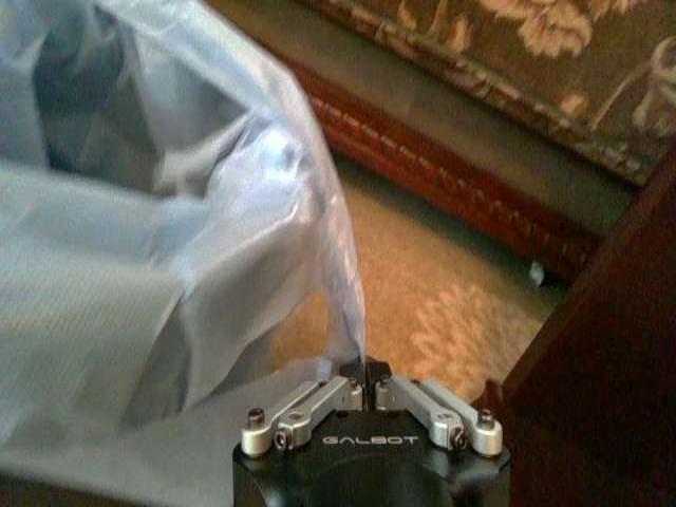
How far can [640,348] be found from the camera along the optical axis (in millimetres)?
340

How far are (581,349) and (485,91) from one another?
1.076ft

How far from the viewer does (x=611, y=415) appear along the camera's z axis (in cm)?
37.7

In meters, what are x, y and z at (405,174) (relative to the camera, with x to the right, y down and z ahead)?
(0.126, -0.126, 0.675)

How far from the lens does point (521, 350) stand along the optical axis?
621 mm

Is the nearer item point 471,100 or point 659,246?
point 659,246

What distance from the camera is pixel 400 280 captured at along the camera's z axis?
2.070 feet

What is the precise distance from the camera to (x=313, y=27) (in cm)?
62.3

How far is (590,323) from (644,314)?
0.04 meters

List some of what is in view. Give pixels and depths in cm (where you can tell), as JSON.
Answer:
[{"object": "cabinet", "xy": [603, 370], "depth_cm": 35.8}, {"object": "garbage bag", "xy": [158, 264]}]

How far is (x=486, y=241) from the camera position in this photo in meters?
0.84

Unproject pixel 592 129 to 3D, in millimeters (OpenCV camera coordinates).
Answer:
(379, -148, 515)

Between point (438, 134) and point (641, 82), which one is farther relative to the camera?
point (438, 134)

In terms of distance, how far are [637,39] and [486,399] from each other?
431 mm

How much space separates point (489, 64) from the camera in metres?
0.51

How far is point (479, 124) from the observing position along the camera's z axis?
2.075 feet

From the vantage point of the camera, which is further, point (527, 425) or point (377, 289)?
point (377, 289)

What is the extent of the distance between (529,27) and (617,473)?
448 millimetres
